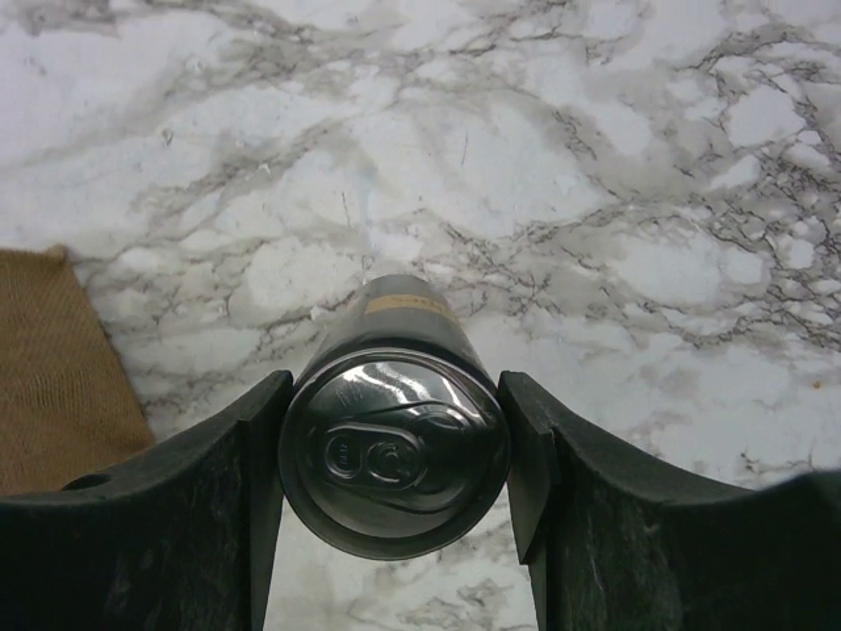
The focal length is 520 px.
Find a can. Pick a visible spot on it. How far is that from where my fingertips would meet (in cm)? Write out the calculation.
Where the fingertips would meet: pixel (399, 381), depth ≈ 14.9 cm
Can: pixel (396, 446), depth ≈ 11.7 cm
Forward = object depth - fingertip depth = 11.7 - 14.9 = -3.2 cm
Right of the fingertips ≈ 0.1 cm
Down from the fingertips ≈ 1.1 cm
Total distance = sqrt(forward^2 + right^2 + down^2) = sqrt((-3.2)^2 + 0.1^2 + 1.1^2) = 3.4 cm
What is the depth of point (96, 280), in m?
0.296
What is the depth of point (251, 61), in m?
0.305
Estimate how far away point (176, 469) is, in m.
0.080
